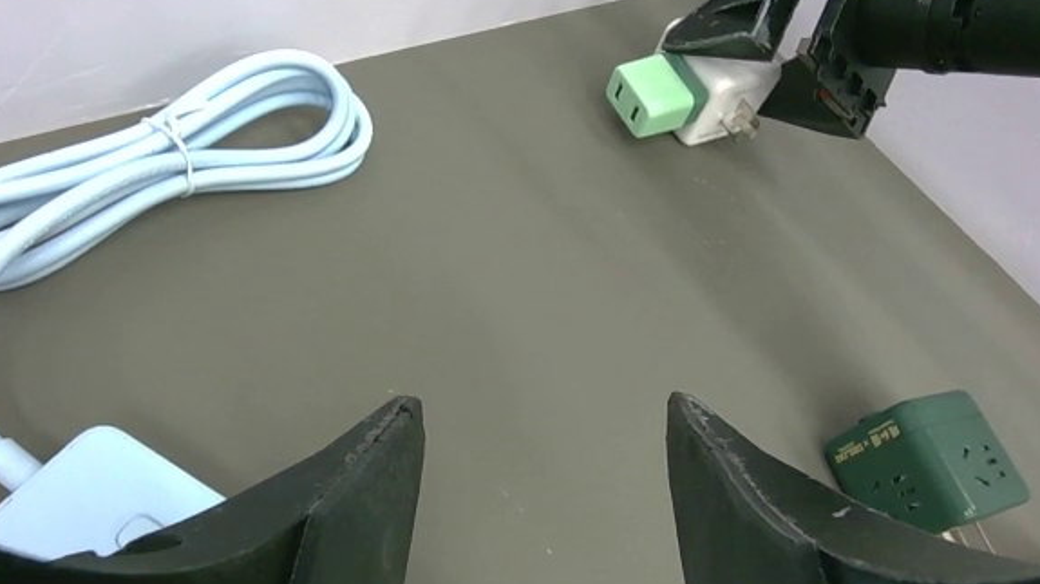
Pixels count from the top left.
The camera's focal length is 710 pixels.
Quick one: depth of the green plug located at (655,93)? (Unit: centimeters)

roughly 40.1 cm

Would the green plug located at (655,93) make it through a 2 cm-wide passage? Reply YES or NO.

NO

